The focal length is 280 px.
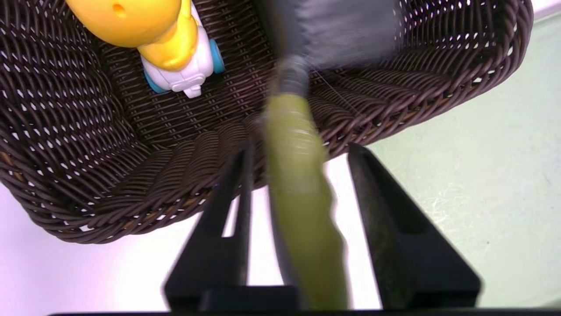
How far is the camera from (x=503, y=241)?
0.870 ft

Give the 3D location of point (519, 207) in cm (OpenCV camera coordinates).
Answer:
(22.6, 4.5, 26.3)

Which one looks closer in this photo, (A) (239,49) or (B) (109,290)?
(A) (239,49)

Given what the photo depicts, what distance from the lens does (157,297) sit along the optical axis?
263 mm

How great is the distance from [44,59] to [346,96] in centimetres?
20.2

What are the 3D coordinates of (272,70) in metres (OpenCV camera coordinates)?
(-0.006, -0.076, 0.241)

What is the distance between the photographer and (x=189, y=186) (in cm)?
15.5

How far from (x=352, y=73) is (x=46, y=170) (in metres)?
0.22

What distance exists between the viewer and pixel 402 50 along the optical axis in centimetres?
22.3

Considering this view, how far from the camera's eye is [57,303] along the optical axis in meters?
0.26

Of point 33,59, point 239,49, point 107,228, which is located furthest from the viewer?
point 239,49

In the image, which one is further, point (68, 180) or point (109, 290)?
point (109, 290)

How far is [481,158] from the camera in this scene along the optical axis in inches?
10.19

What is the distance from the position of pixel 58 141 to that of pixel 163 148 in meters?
0.08

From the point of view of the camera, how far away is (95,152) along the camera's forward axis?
0.642 ft

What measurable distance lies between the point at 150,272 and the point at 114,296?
0.04 metres

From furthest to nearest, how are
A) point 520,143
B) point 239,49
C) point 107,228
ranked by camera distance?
1. point 520,143
2. point 239,49
3. point 107,228

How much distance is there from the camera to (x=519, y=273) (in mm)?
268

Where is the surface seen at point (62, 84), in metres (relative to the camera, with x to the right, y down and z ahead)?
(-0.147, -0.051, 0.189)

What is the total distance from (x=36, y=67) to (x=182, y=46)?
92 millimetres

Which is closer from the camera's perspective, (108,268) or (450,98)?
(450,98)

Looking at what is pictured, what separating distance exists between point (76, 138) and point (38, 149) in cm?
2.7

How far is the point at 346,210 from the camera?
26.1 centimetres
